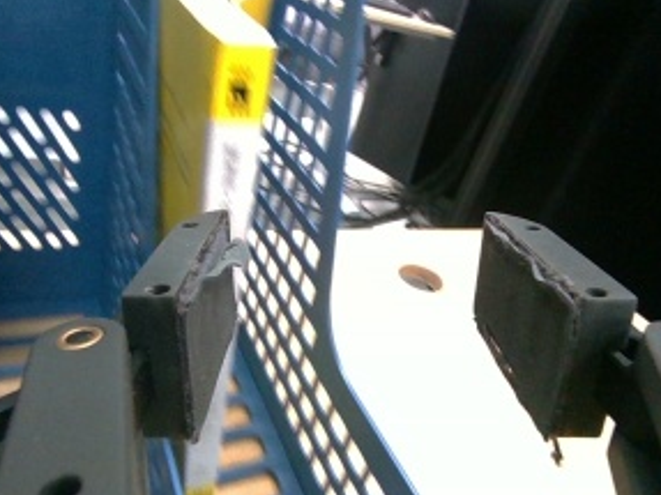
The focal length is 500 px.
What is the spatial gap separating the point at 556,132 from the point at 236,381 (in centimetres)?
147.4

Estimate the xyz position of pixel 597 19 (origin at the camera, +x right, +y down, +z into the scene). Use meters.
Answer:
(0.725, -0.619, 1.368)

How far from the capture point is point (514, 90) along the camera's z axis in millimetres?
1514

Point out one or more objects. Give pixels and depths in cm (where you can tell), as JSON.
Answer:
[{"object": "table", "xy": [436, 397], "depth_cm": 35.9}, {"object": "mesh wall", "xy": [302, 212]}]

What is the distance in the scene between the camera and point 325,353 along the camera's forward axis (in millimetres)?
241

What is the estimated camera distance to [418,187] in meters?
2.056

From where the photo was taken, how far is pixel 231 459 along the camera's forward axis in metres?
0.273

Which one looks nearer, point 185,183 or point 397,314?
point 185,183

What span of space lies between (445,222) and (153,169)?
5.523 feet

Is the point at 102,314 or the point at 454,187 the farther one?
the point at 454,187

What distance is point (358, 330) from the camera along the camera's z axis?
1.306ft

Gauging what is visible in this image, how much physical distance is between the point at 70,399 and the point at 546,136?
5.491 feet

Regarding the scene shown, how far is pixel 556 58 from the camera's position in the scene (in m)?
1.457

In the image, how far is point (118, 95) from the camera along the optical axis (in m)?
0.245

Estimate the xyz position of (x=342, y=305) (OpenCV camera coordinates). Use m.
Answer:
(0.010, 0.049, 0.422)

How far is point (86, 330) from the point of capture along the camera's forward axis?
7.3 cm

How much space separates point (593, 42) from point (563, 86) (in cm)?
13.3

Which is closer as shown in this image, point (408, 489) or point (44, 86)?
point (408, 489)
